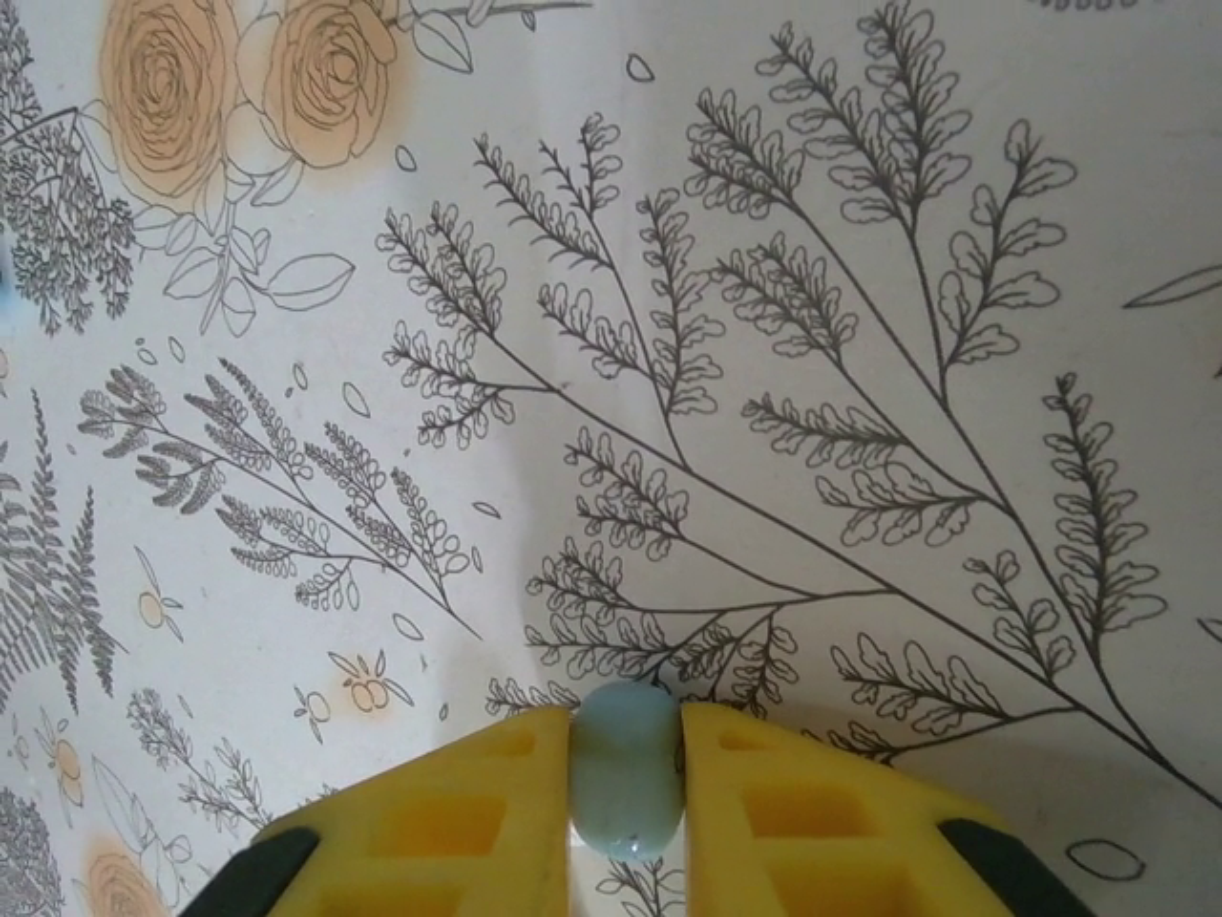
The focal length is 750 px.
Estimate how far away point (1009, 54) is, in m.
0.069
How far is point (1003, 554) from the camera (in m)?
0.075
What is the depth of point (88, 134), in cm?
14.2
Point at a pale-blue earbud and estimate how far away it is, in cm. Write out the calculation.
Pixel: (629, 774)
Endpoints: (627, 681), (627, 862)
Apparent span = 862 - 681 = 181 px
Physical span ≈ 2.2 cm
Depth = focal length * physical span / apparent span = 750 * 2.2 / 181 = 9.1 cm
